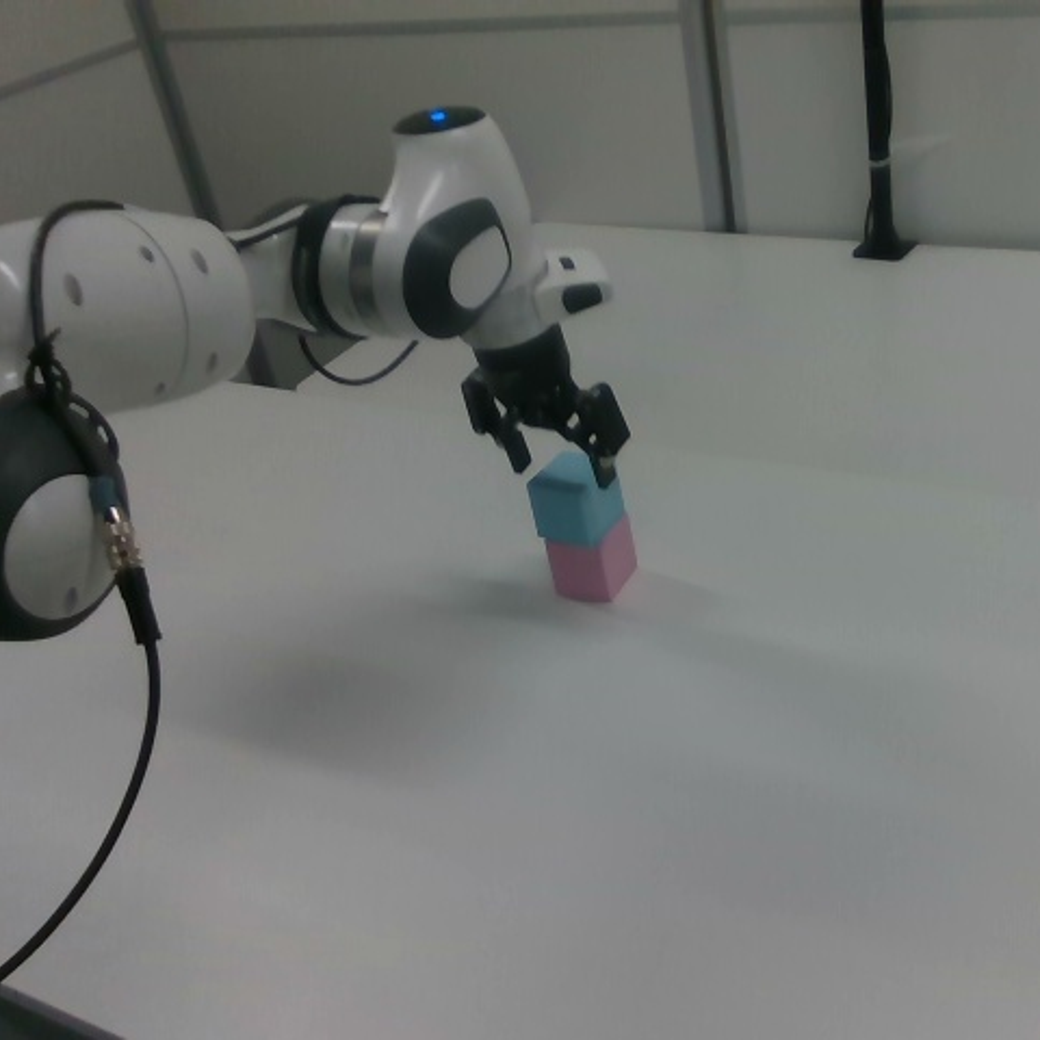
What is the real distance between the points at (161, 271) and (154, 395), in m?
0.069
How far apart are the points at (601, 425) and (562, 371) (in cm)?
5.5
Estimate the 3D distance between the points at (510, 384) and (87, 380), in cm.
43.8
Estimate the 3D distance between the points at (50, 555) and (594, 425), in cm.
55.5
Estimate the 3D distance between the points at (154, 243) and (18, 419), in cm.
14.6
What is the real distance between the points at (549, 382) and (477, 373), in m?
0.097
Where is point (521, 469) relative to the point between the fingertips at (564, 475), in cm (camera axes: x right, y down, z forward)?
-4.1, -0.6, 1.5
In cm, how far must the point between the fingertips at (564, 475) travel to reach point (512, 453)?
5.0
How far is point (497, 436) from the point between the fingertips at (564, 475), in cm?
6.9
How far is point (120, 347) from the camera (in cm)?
67.4
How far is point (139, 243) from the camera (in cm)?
69.3
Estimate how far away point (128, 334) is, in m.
0.676
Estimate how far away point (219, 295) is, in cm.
72.3
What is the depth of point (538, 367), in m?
1.065
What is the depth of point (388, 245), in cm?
90.2
